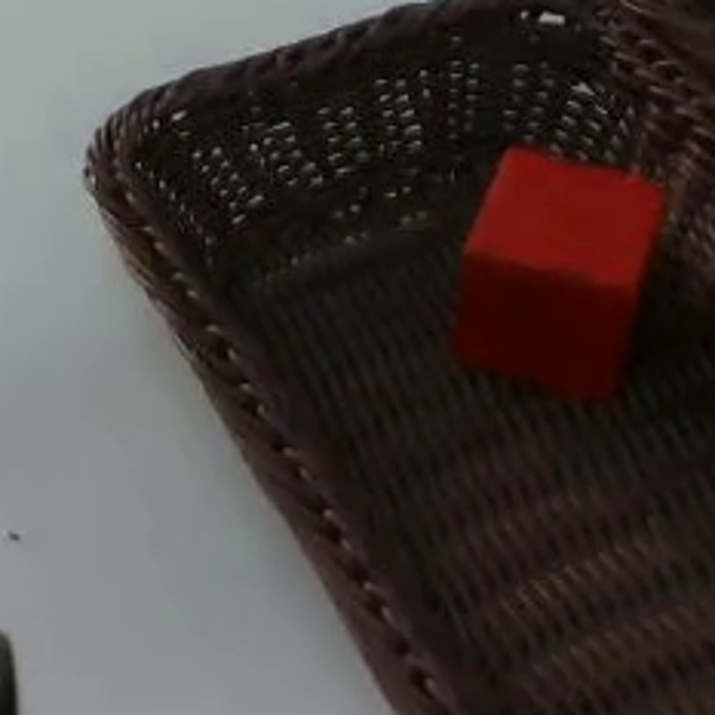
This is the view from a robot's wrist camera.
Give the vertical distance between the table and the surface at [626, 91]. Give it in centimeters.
5.0
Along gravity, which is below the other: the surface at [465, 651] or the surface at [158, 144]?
surface at [465, 651]
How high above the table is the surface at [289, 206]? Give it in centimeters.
2.1
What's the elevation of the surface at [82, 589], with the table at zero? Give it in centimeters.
0.0
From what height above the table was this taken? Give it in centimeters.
44.7
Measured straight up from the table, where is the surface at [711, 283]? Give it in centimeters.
2.8
